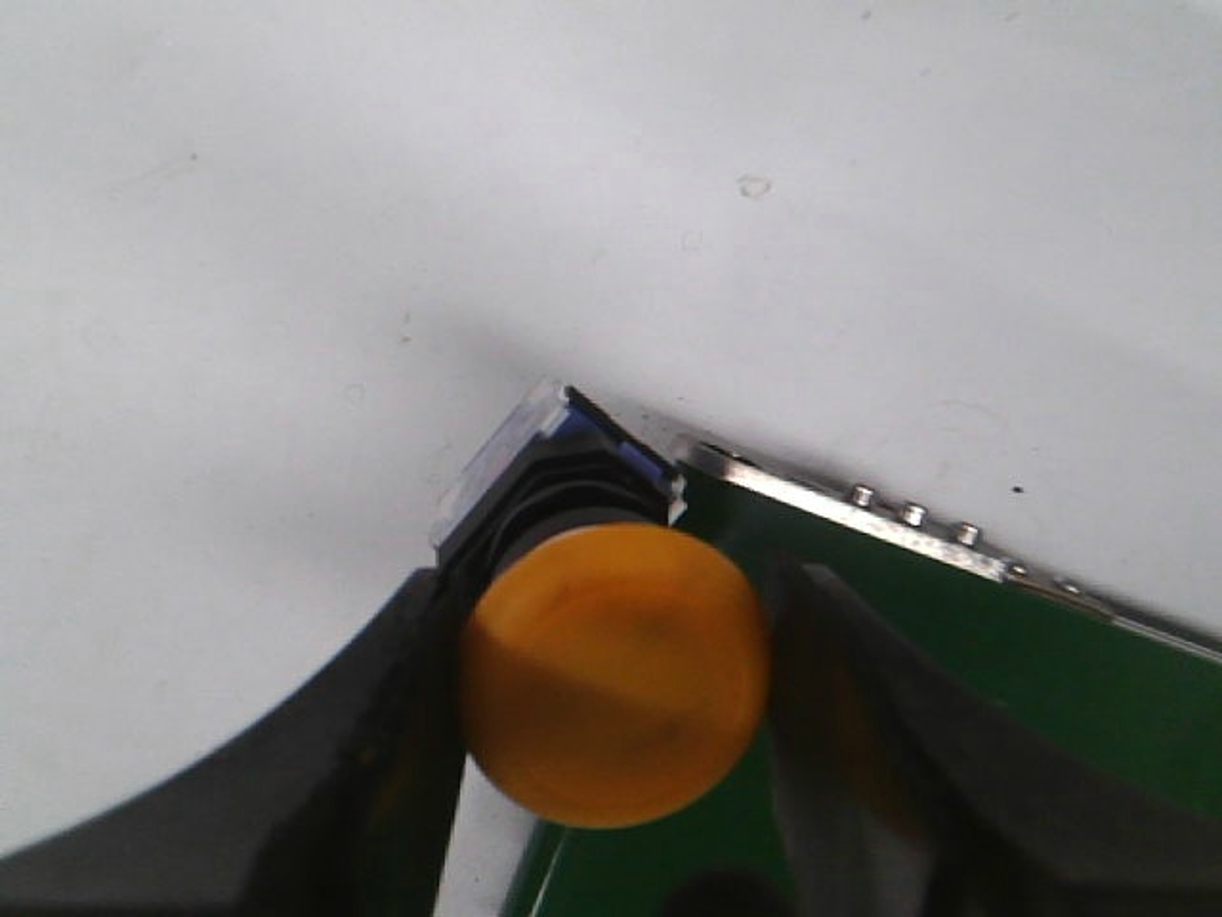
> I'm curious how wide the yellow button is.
0.036m
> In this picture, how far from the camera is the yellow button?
0.108m
